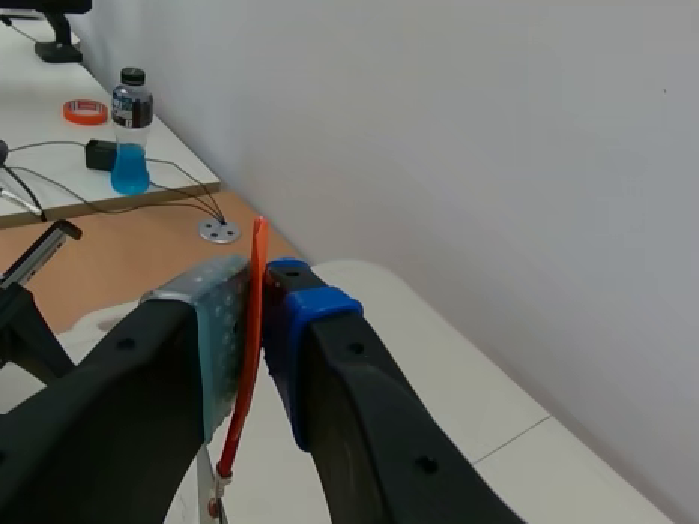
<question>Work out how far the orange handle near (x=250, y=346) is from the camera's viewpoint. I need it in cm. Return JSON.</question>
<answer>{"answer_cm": 12.3}</answer>
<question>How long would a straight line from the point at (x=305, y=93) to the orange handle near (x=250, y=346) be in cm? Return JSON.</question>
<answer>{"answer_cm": 86.6}</answer>
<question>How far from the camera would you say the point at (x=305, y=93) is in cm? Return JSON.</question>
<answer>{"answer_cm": 93.9}</answer>
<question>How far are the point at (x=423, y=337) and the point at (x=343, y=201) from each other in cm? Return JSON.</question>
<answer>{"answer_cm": 37.7}</answer>
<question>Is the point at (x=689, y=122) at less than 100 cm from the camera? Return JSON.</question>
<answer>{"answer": true}</answer>
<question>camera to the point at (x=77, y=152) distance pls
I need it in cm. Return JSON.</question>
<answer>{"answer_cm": 112.1}</answer>
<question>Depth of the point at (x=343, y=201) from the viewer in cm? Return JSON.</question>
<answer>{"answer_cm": 93.3}</answer>
